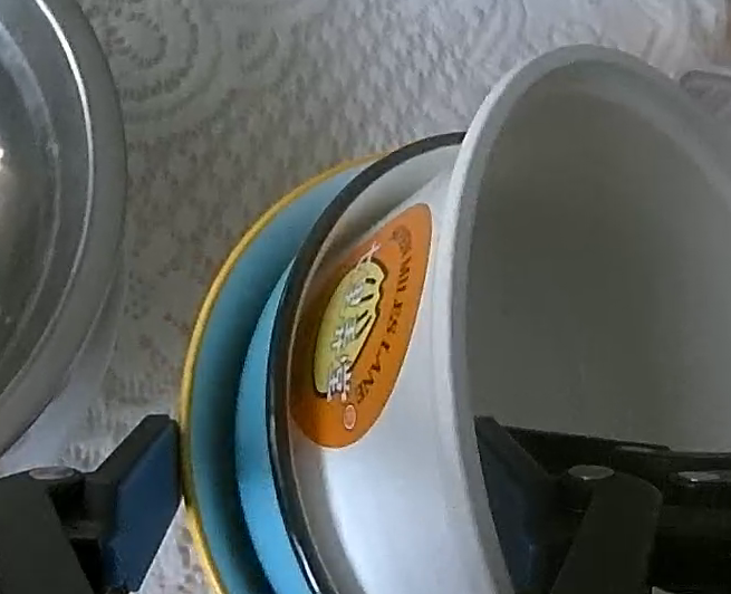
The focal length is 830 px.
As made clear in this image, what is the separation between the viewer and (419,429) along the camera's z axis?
0.345ft

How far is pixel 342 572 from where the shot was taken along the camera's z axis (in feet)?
0.377

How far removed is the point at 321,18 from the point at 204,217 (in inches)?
4.00

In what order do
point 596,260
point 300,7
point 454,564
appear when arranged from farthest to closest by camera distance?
point 300,7 > point 596,260 > point 454,564

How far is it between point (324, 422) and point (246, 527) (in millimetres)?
22

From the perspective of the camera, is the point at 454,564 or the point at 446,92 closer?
the point at 454,564

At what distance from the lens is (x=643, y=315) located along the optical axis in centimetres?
20.5

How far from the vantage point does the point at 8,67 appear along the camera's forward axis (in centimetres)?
19.0

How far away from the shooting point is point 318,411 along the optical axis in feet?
0.396

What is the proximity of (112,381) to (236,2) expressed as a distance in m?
0.147

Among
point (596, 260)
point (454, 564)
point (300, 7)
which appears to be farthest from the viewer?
point (300, 7)

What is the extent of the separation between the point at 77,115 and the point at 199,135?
81mm

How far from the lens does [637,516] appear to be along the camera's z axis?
9.2 centimetres

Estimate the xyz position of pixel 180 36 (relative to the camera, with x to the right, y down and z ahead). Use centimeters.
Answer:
(-6.2, -8.8, 26.8)

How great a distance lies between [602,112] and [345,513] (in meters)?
0.107

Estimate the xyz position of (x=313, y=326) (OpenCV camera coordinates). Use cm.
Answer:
(-0.8, 0.5, 12.9)

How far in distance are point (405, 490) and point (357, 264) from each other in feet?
0.123

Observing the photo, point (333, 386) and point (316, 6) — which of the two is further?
point (316, 6)

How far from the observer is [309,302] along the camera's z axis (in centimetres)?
13.0

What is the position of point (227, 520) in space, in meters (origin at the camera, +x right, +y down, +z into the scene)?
(-0.021, 0.035, 0.125)

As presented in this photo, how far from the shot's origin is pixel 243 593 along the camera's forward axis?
123mm

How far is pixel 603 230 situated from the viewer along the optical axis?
0.197 m

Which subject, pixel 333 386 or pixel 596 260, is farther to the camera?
pixel 596 260
